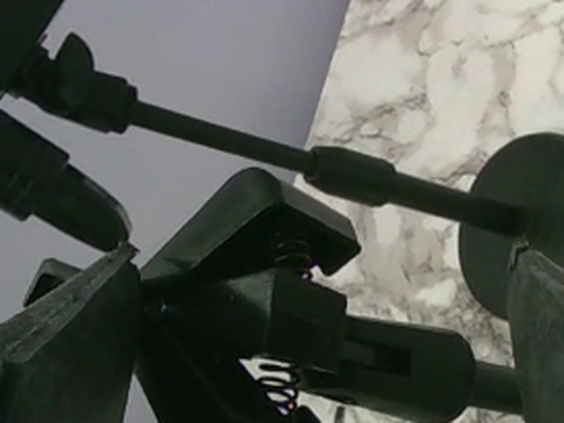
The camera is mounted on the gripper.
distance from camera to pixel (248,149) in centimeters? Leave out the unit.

37.1

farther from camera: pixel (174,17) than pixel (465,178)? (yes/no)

yes

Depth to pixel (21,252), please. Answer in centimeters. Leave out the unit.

70.4

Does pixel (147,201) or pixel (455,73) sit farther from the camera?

pixel (147,201)

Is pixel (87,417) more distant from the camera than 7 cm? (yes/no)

yes

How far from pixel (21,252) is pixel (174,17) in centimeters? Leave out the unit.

23.8

